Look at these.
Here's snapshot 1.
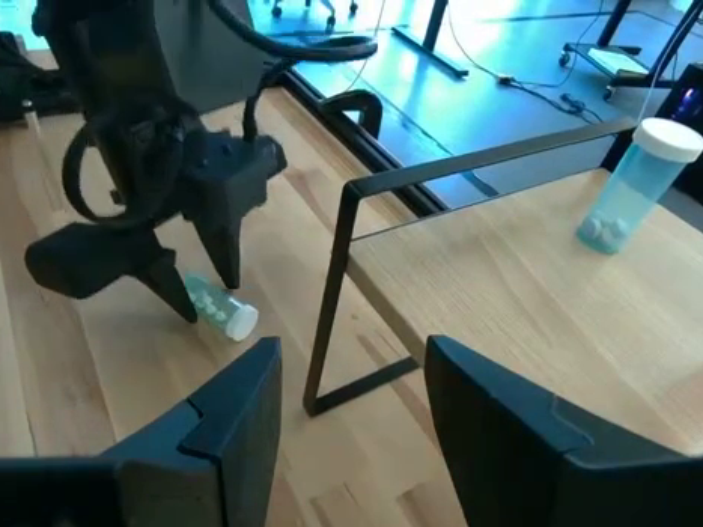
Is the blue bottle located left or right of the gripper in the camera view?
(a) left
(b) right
b
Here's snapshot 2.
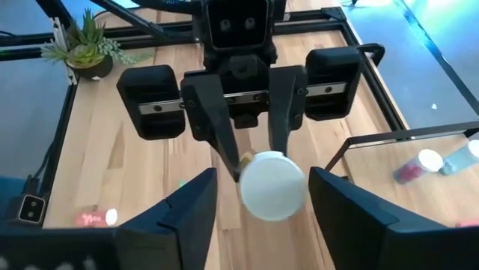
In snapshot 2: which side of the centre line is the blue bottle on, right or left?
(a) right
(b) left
a
